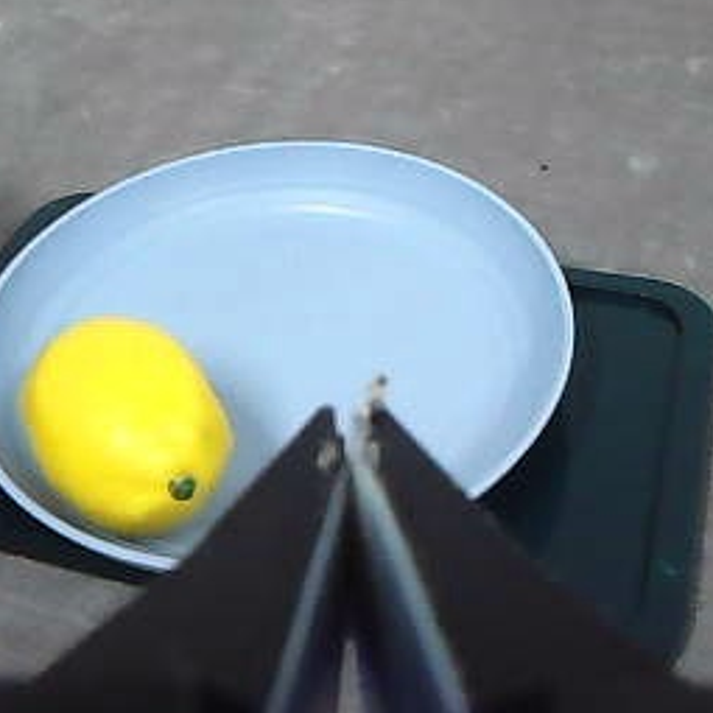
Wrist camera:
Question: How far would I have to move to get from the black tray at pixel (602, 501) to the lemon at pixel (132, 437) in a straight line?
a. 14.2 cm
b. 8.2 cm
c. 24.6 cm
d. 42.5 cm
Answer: a

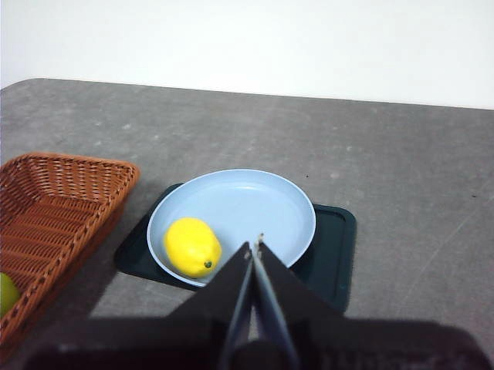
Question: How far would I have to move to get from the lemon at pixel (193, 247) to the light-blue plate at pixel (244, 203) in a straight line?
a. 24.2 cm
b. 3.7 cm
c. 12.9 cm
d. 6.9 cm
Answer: c

